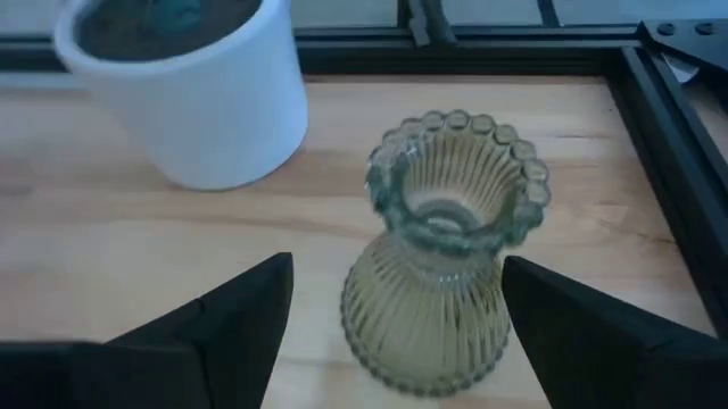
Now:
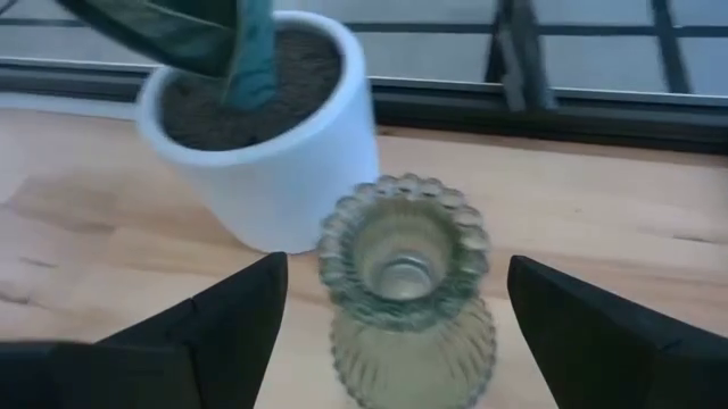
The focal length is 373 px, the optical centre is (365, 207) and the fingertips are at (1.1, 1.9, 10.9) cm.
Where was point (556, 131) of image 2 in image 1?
[457, 66]
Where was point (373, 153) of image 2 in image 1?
[302, 94]
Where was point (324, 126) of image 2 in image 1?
[253, 35]
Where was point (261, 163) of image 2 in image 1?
[190, 70]
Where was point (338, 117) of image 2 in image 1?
[263, 29]
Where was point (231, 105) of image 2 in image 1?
[155, 26]
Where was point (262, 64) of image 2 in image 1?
out of view
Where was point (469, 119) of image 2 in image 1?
[383, 60]
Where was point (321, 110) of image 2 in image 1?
[247, 22]
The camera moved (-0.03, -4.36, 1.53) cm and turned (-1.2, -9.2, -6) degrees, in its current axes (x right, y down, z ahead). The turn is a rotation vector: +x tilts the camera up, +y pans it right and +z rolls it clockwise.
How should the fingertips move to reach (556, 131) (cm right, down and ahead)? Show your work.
Same point in image 1: (457, 66)
Lens distortion: small
Corrected for the turn = (457, 66) rotated by (1.2, 9.2, 6) degrees = (541, 63)
Disparity in y = 63 − 131 = -68 px
Pixels from centre = 63 − 207 = -144 px
Depth = (focal length × move down − pixels from centre × move ahead) / disparity = (373 × (-4.36) − (-144) × 1.53) / (-68) = (-1626.28 − (-220.32)) / (-68) = -1405.96 / (-68) = 20.7 cm
Right of the camera = (x − centre x) × depth / focal length = (556 − 365) × 20.7 / 373 = 10.6 cm
Down from the camera = (y − centre y) × depth / focal length = (131 − 207) × 20.7 / 373 = -4.2 cm
From the fingertips = (right, down, depth) − fingertips = (10.6, -4.2, 20.7) − (1.1, 1.9, 10.9) = (9.5, -6.1, 9.8) cm
Would closing now pinch that exact spot? no
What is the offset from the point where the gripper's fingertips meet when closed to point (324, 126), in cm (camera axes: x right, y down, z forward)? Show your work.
Same point in image 1: (253, 35)
Lens distortion: small
Corrected for the turn = (253, 35) rotated by (1.2, 9.2, 6) degrees = (333, 23)
Disparity in y = 23 − 126 = -103 px
Pixels from centre = 23 − 207 = -184 px
Depth = (focal length × move down − pixels from centre × move ahead) / disparity = (373 × (-4.36) − (-184) × 1.53) / (-103) = (-1626.28 − (-281.52)) / (-103) = -1344.76 / (-103) = 13.1 cm
Right of the camera = (x − centre x) × depth / focal length = (324 − 365) × 13.1 / 373 = -1.4 cm
Down from the camera = (y − centre y) × depth / focal length = (126 − 207) × 13.1 / 373 = -2.8 cm
From the fingertips = (right, down, depth) − fingertips = (-1.4, -2.8, 13.1) − (1.1, 1.9, 10.9) = (-2.5, -4.7, 2.2) cm
Would closing now pinch that exact spot? no
